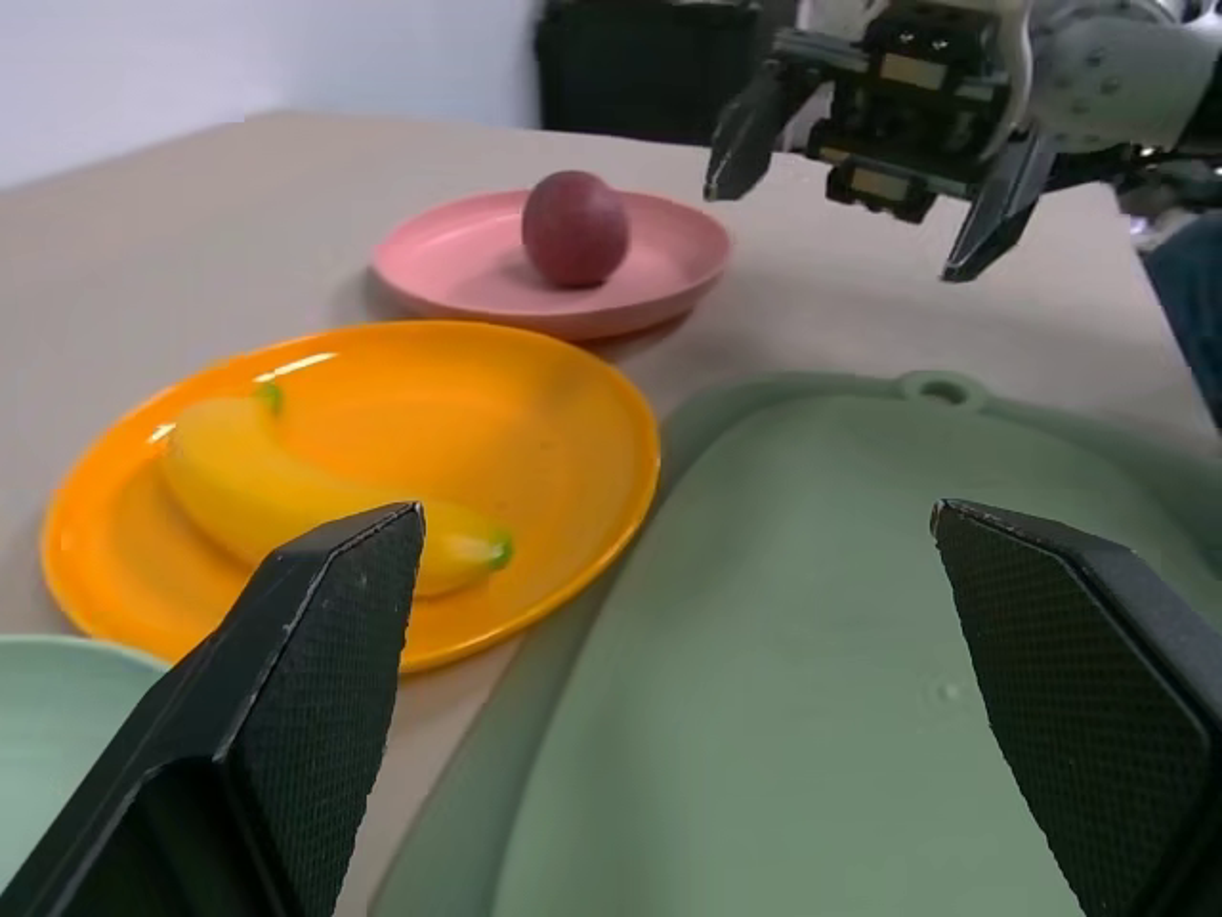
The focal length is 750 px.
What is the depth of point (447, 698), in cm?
19.4
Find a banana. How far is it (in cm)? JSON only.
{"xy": [252, 495], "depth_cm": 23.6}
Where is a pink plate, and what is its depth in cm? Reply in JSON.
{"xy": [455, 258], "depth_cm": 45.3}
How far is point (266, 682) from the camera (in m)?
0.062
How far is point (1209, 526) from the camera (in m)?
0.254
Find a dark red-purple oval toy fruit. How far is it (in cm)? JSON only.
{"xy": [575, 218], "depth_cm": 39.7}
